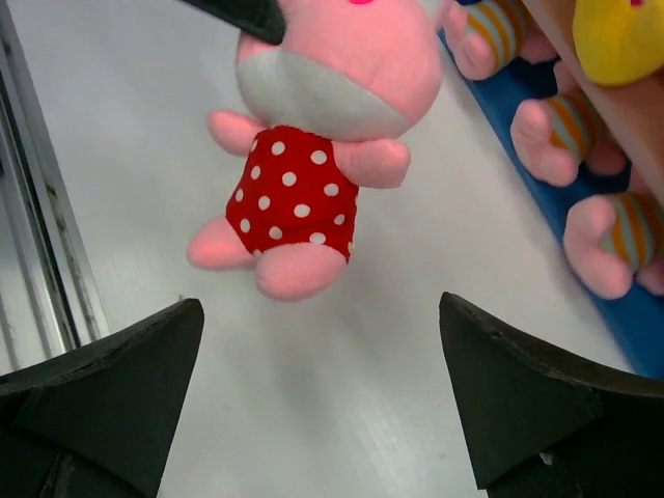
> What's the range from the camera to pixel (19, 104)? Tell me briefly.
Somewhere near 46.9 centimetres.
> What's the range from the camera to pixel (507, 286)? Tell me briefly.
Somewhere near 43.5 centimetres.
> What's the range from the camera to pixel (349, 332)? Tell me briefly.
Somewhere near 40.8 centimetres.
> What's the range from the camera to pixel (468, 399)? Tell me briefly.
Somewhere near 11.7 centimetres.
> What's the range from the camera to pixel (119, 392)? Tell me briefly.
Somewhere near 9.2 centimetres.
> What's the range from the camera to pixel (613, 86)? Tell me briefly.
Somewhere near 34.5 centimetres.
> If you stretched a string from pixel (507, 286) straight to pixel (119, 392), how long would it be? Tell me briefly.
41.5 centimetres or so.
